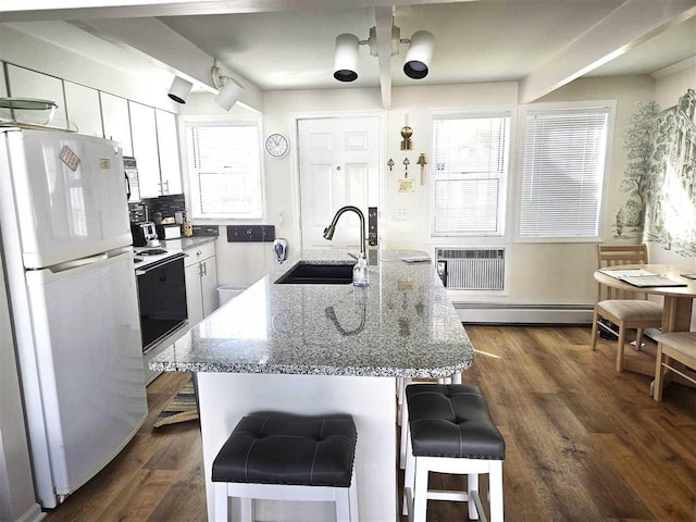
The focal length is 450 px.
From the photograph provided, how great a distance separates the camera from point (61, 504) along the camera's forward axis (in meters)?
2.09

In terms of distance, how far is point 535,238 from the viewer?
4410mm

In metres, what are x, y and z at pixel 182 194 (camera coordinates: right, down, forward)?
(-1.67, -0.67, 4.58)

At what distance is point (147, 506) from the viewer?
206 cm

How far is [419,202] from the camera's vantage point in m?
4.47

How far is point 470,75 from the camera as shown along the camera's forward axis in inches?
154

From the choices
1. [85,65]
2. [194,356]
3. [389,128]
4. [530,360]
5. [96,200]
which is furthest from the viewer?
[389,128]

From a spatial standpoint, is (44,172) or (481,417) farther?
(44,172)

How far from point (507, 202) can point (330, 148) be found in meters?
1.80

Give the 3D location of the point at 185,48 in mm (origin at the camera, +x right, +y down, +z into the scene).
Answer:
(-1003, -1312, 2805)

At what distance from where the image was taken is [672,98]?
3777mm

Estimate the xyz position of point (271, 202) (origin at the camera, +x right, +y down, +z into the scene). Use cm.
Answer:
(-77, -58, 457)

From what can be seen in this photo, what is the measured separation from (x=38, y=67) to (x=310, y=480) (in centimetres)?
276

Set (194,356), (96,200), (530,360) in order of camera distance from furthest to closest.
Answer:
(530,360) > (96,200) > (194,356)

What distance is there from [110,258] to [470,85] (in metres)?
3.43

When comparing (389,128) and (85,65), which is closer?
(85,65)

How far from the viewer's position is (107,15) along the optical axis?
1.75 metres

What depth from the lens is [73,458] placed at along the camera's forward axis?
2.08 metres

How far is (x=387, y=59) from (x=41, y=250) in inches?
77.0

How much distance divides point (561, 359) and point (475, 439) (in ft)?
8.56

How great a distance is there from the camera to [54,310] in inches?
77.9

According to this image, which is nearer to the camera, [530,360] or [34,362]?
[34,362]

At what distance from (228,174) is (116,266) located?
7.71 feet
